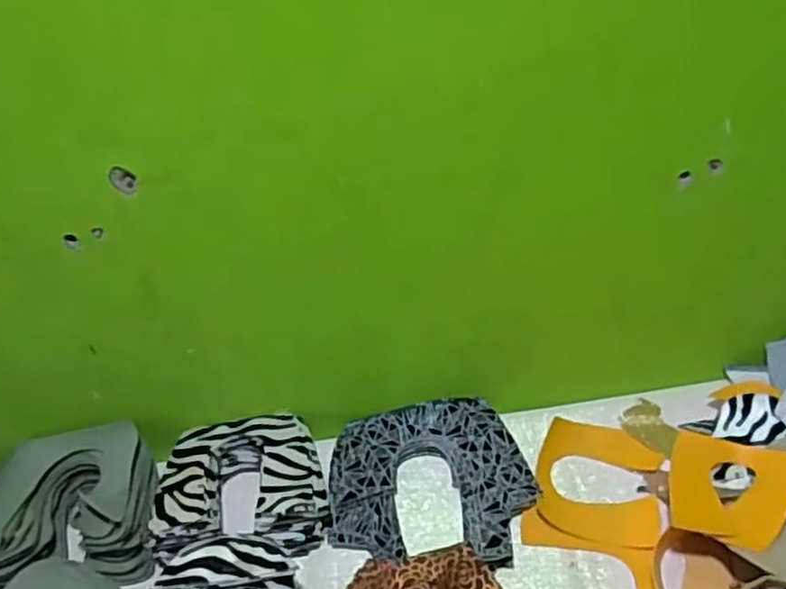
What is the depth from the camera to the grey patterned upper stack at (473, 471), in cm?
70.1
